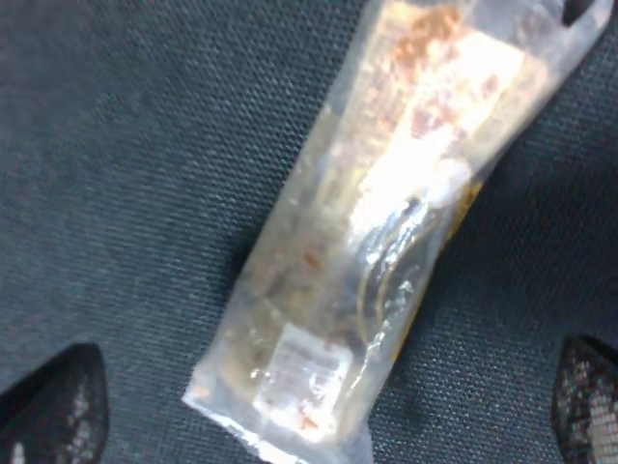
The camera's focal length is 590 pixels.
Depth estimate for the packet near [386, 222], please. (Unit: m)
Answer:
0.120 metres
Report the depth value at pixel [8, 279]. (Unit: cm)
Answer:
16.0 centimetres
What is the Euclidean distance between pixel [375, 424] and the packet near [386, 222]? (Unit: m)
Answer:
0.078 metres
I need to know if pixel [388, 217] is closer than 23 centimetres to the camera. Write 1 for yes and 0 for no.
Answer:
1
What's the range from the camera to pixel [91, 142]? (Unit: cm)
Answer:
14.9 centimetres
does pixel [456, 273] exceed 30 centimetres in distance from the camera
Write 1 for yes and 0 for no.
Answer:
0
